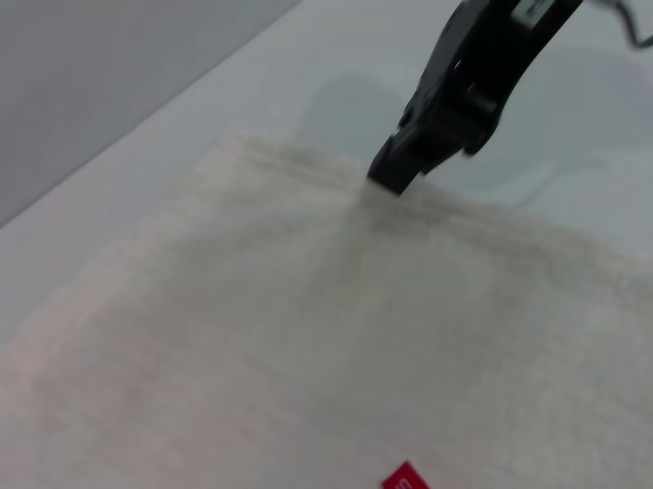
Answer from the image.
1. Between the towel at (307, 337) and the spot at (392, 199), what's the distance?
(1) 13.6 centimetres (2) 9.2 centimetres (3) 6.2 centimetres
2
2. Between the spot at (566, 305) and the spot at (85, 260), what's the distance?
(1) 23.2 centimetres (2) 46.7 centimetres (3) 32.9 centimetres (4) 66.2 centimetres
1
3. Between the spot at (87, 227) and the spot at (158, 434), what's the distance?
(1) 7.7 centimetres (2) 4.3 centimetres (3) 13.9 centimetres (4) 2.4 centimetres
3
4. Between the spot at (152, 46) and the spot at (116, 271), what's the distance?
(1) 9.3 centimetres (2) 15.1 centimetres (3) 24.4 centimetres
2
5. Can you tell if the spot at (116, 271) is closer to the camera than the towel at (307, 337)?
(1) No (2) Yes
1
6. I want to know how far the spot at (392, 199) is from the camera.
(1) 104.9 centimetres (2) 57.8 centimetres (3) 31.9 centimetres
3
